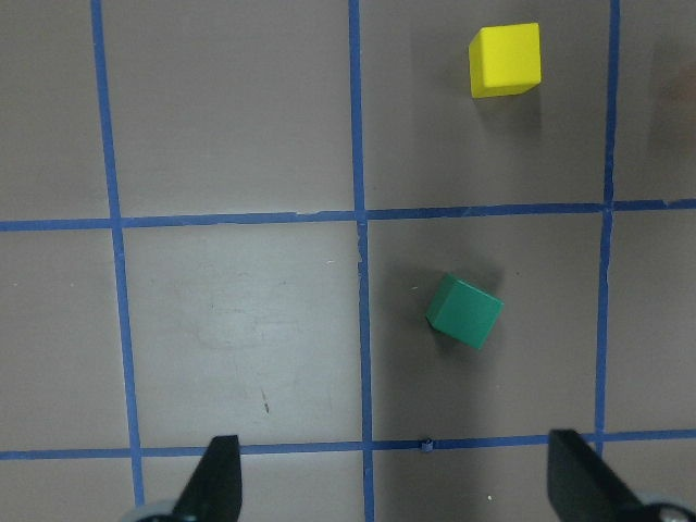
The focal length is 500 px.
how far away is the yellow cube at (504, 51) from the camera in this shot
17 in
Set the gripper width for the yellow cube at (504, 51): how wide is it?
2 in
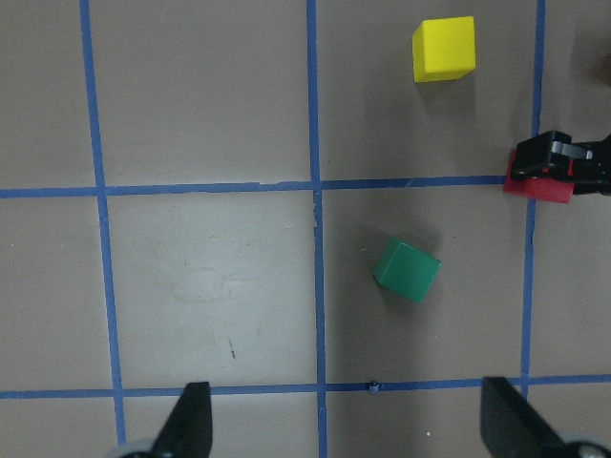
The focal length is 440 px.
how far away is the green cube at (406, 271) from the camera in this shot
18 in
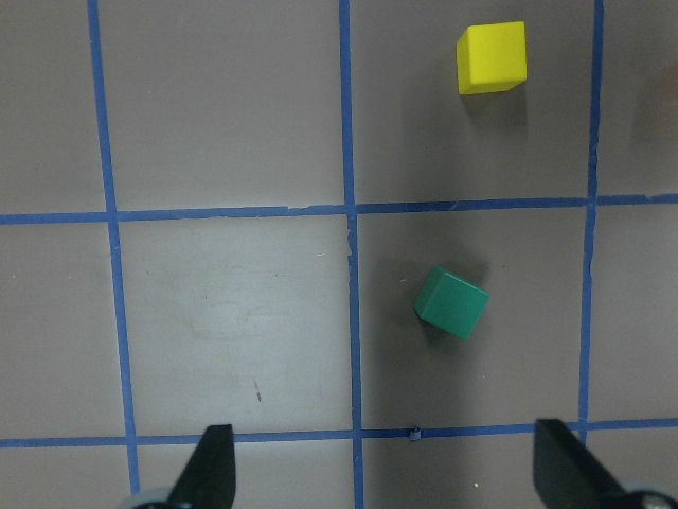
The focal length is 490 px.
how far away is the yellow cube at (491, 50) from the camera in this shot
17 in
